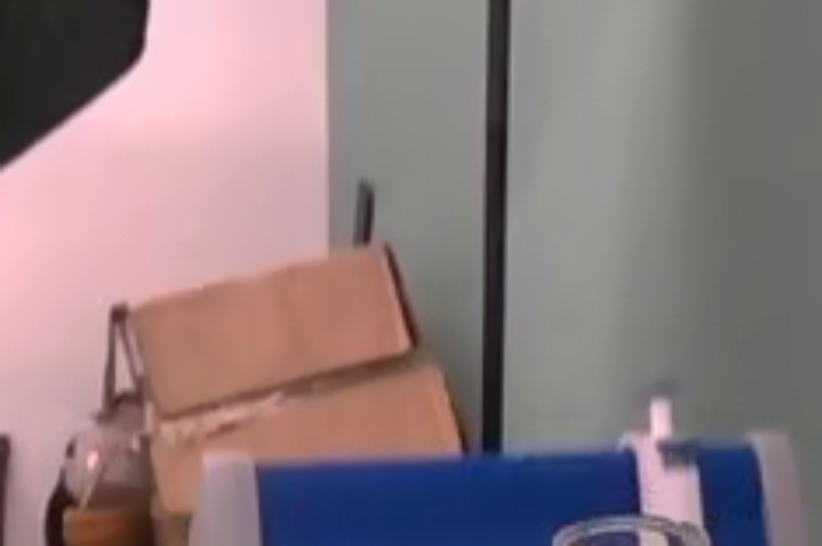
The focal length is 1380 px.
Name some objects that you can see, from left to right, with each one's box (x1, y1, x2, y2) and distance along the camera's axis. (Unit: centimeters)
- cardboard box: [129, 248, 416, 416]; 179.4 cm
- cardboard box: [154, 360, 462, 518]; 179.0 cm

